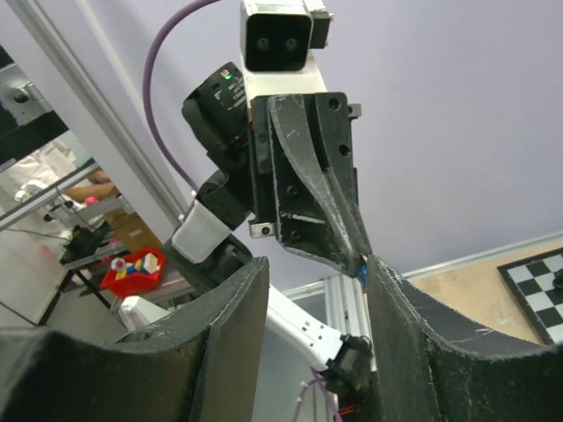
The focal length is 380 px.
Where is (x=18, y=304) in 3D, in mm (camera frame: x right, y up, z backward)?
(-1674, -602, -2589)

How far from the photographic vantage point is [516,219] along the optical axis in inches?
31.54

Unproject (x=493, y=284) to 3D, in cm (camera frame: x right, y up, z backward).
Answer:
(43.8, -15.2, -74.4)

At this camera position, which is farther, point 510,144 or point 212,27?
point 510,144

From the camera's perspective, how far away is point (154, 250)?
1281mm

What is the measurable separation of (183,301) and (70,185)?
0.446 meters

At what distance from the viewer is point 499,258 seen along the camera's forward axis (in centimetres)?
78.8

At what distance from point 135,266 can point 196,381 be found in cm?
128.1

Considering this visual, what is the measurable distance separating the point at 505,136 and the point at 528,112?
56 millimetres

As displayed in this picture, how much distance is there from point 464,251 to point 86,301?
8.481 feet

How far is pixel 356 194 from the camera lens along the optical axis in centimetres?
22.3

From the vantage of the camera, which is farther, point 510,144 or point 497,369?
point 510,144

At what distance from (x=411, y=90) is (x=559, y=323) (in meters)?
0.489

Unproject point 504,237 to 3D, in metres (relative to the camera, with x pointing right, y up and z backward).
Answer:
(0.513, -0.062, -0.830)

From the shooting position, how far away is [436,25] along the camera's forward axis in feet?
1.985

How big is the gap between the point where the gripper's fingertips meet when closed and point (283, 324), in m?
0.471

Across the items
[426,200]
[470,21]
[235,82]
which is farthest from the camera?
[426,200]

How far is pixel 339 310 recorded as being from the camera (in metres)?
0.854

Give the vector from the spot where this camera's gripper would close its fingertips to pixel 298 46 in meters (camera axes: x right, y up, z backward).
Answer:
(-0.001, 0.136, -0.102)

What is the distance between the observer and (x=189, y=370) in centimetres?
6.2

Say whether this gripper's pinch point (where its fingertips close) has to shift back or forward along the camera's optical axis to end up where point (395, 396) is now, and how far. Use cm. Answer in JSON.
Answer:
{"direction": "back", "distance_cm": 5.8}

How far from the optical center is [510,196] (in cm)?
77.0

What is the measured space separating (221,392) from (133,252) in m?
1.325

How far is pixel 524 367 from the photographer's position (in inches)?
1.50

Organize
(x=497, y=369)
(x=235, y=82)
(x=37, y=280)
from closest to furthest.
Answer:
(x=497, y=369) → (x=235, y=82) → (x=37, y=280)

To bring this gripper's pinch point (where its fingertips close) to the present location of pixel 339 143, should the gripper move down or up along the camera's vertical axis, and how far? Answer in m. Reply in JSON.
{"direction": "up", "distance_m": 0.070}
